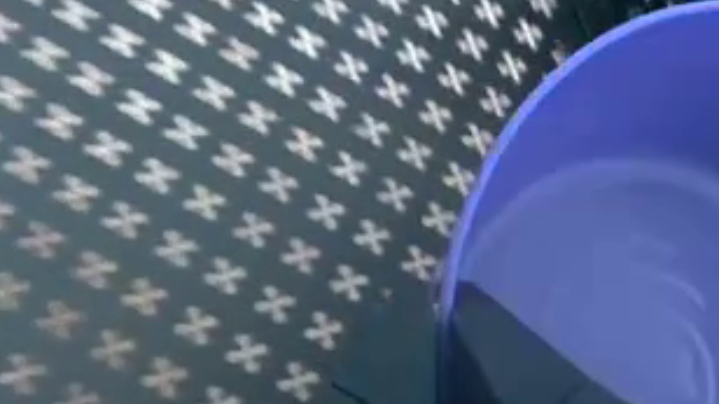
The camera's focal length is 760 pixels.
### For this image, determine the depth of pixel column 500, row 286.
Pixel column 500, row 286 sits about 4.9 in away.

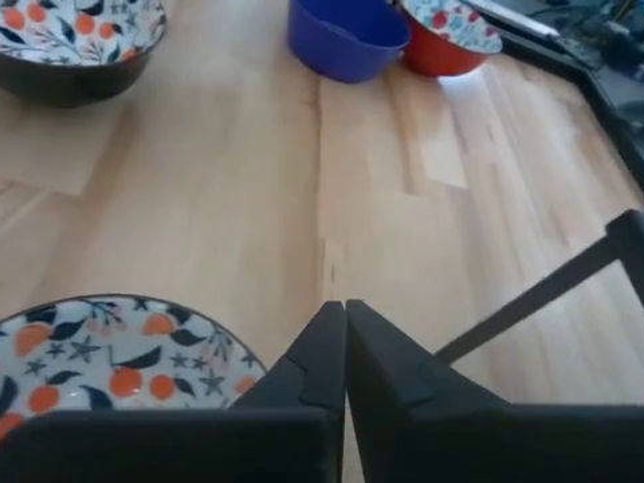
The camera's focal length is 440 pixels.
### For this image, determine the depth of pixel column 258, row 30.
Pixel column 258, row 30 sits about 15.8 in away.

